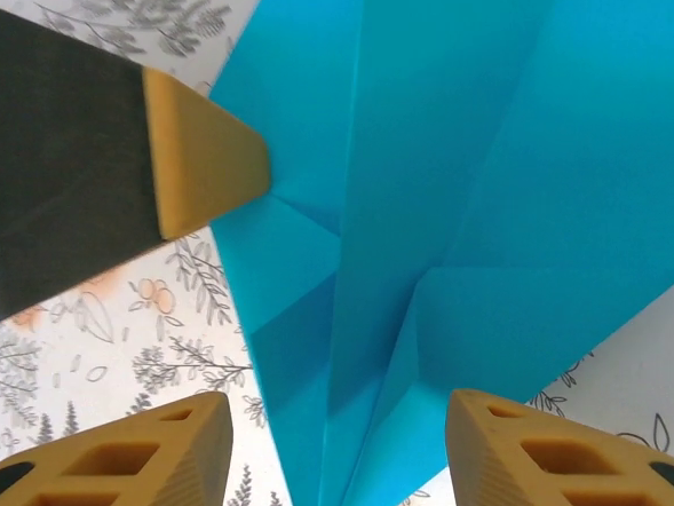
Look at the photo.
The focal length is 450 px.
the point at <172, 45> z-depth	0.169 m
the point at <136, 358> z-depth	0.177 m
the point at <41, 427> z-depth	0.202 m
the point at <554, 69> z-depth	0.110 m
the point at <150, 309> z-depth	0.174 m
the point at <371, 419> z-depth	0.121 m
